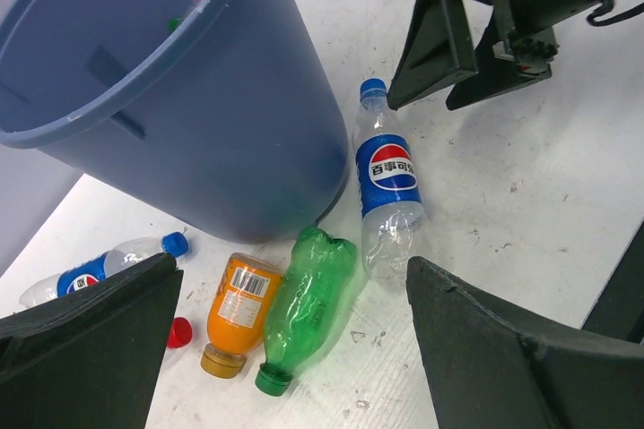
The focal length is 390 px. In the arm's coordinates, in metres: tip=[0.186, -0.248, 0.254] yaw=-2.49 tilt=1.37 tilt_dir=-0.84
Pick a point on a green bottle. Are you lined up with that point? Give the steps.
Green bottle: pixel (320, 271)
Spot straight below the gripper: (401, 351)
Gap right in the image ≈ -0.057 m
Gap up in the image ≈ 0.065 m
Image right, in the arm's axes = (cos(yaw), sin(yaw)) = (cos(-2.49), sin(-2.49)) = (-0.795, -0.606)
Image up, in the arm's axes = (-sin(yaw), cos(yaw)) = (0.606, -0.795)
Move = gap right × image right + gap up × image up = -0.057 × (-0.795, -0.606) + 0.065 × (0.606, -0.795) = (0.085, -0.017) m
New position = tip + move = (0.186, -0.248) + (0.085, -0.017) = (0.271, -0.265) m
Length of the move = √(0.085² + (-0.017)²) = 0.087 m
Lined up (within 0.02 m)? 0.087 ≥ 0.02, so no
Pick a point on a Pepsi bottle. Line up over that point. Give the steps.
Pepsi bottle: pixel (394, 236)
Spot straight below the gripper: (401, 351)
Gap right in the image ≈ 0.010 m
Gap up in the image ≈ 0.093 m
Image right, in the arm's axes = (cos(yaw), sin(yaw)) = (cos(-2.49), sin(-2.49)) = (-0.795, -0.606)
Image up, in the arm's axes = (-sin(yaw), cos(yaw)) = (0.606, -0.795)
Move = gap right × image right + gap up × image up = 0.010 × (-0.795, -0.606) + 0.093 × (0.606, -0.795) = (0.048, -0.080) m
New position = tip + move = (0.186, -0.248) + (0.048, -0.080) = (0.234, -0.328) m
Length of the move = √(0.048² + (-0.080)²) = 0.093 m
Lined up before moving (within 0.02 m)? 0.093 ≥ 0.02, so no
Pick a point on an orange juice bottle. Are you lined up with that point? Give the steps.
Orange juice bottle: pixel (251, 278)
Spot straight below the gripper: (401, 351)
Gap right in the image ≈ -0.123 m
Gap up in the image ≈ 0.063 m
Image right, in the arm's axes = (cos(yaw), sin(yaw)) = (cos(-2.49), sin(-2.49)) = (-0.795, -0.606)
Image up, in the arm's axes = (-sin(yaw), cos(yaw)) = (0.606, -0.795)
Move = gap right × image right + gap up × image up = -0.123 × (-0.795, -0.606) + 0.063 × (0.606, -0.795) = (0.136, 0.024) m
New position = tip + move = (0.186, -0.248) + (0.136, 0.024) = (0.322, -0.224) m
Length of the move = √(0.136² + 0.024²) = 0.138 m
Lined up (within 0.02 m)? 0.138 ≥ 0.02, so no
